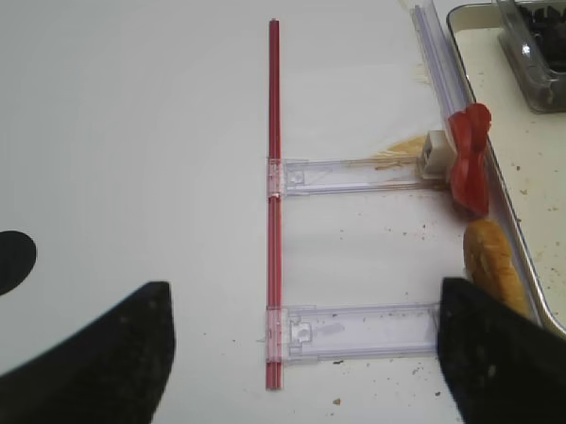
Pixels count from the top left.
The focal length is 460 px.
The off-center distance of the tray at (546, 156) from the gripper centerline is 21 centimeters right.
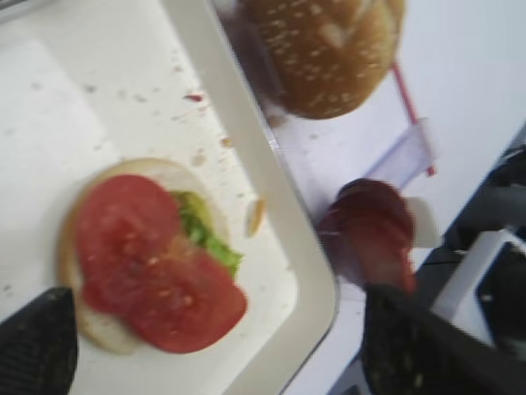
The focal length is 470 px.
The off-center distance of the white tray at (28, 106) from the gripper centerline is 8 centimeters left.
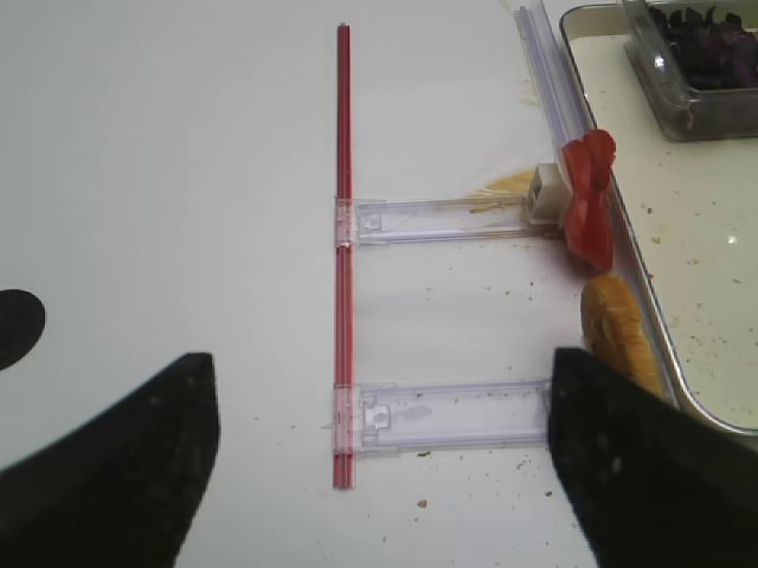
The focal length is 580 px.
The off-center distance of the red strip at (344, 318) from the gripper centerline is 2 centimeters left.
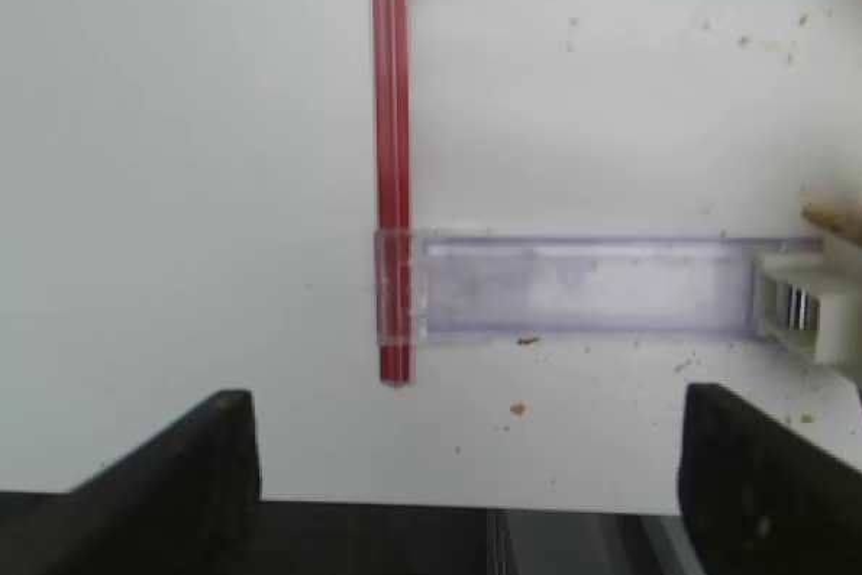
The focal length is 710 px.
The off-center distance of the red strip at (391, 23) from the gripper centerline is 2 centimeters left.
